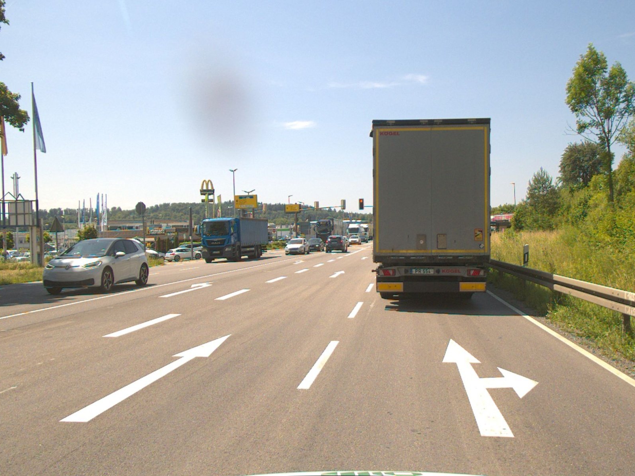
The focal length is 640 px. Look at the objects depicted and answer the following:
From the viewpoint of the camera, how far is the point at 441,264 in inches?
668

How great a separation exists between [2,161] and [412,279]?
123ft

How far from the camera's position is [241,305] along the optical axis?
1498cm

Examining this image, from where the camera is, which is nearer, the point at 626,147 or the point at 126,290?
the point at 126,290

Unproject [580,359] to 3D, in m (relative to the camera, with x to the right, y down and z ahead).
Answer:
(3.37, 1.48, 8.12)

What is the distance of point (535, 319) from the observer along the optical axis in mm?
12023

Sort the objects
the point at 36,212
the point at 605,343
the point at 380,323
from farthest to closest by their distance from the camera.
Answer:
the point at 36,212
the point at 380,323
the point at 605,343

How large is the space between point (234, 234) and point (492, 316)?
35.2 metres

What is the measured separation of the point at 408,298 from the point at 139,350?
29.5ft

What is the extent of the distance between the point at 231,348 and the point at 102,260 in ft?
38.3

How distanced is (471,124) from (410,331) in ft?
16.0

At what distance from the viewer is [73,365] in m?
7.98

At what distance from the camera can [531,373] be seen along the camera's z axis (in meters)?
7.31

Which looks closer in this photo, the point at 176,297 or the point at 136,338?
the point at 136,338

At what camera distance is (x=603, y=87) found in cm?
3052

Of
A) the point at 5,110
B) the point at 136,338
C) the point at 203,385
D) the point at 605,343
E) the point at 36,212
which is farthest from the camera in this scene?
the point at 36,212

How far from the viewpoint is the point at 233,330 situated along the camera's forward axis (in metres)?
10.9

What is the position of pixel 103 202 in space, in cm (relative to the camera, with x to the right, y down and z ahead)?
(-2662, -427, 8069)

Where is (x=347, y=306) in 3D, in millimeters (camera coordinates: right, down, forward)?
(687, 1502, 14724)

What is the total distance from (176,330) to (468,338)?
4.90 m

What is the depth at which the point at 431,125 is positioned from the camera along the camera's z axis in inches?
533

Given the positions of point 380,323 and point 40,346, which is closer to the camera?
point 40,346

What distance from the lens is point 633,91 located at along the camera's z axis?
2933 cm
